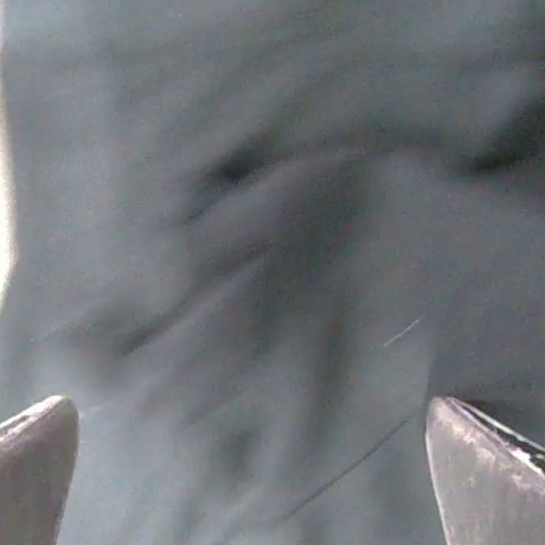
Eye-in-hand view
**Question:** How far do the fingertips need to slide left or right to match up with the black cloth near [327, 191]? In inches, please.
**Answer:** Right: 1.0 inches

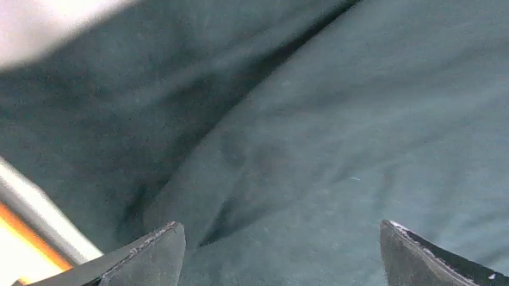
**Question:** How far do the fingertips need to slide left or right to match up with the black cloth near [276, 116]? In inches, please.
**Answer:** Left: 0.1 inches

